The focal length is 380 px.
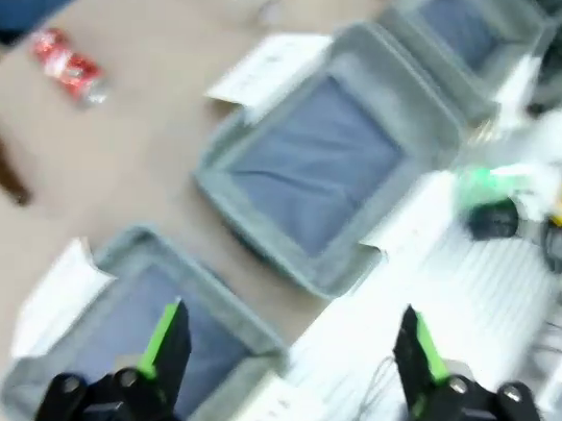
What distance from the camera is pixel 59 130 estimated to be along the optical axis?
0.429 meters

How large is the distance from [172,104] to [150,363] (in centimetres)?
42.1

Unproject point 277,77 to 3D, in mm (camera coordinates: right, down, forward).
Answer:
(-3, -141, 385)

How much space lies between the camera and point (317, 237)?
0.475 metres

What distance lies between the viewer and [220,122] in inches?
18.69

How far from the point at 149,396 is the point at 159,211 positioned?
0.382 m

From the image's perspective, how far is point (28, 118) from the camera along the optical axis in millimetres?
422

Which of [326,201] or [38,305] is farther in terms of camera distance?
[326,201]

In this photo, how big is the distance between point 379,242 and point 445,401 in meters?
0.340

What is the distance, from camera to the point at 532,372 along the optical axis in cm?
69.1

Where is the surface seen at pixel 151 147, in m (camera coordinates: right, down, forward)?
(-0.161, -0.080, 0.452)

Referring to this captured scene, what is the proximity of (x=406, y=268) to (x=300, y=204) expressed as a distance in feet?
0.969

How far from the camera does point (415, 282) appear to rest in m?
0.659

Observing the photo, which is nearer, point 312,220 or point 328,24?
point 312,220

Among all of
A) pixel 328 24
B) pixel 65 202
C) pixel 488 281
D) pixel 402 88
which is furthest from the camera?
pixel 488 281

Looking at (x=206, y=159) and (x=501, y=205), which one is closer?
(x=206, y=159)

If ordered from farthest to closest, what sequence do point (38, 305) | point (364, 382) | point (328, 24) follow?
1. point (364, 382)
2. point (328, 24)
3. point (38, 305)

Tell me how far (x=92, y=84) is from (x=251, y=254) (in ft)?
0.963

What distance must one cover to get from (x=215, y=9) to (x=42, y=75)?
267 mm

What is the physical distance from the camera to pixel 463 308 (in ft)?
2.230

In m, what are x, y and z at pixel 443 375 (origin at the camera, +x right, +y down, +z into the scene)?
(0.047, 0.046, 0.094)

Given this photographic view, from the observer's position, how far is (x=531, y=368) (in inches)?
27.54

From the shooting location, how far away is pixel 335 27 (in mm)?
529
